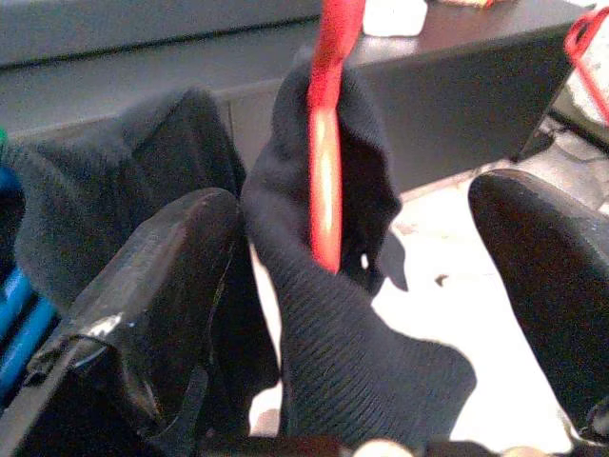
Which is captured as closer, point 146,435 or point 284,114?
point 146,435

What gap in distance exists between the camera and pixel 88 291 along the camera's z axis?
0.199 ft

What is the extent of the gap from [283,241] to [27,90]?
19.95 inches

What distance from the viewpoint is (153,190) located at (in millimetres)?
133

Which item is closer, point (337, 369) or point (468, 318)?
point (337, 369)

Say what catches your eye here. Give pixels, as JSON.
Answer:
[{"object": "red hanger", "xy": [326, 170]}]

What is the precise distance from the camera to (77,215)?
0.326ft

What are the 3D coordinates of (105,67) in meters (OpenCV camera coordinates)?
(-0.258, -0.205, 0.496)

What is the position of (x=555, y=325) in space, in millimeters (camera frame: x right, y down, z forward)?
(48, 19, 71)

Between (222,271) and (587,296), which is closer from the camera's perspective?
(587,296)

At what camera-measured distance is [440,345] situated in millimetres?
96

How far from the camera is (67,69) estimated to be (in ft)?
1.597

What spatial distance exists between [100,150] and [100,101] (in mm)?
395

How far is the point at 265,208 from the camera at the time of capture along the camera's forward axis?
0.346ft

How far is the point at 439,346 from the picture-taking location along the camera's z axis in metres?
0.094

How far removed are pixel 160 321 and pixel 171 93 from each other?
0.114m

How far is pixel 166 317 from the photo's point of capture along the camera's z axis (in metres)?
0.063
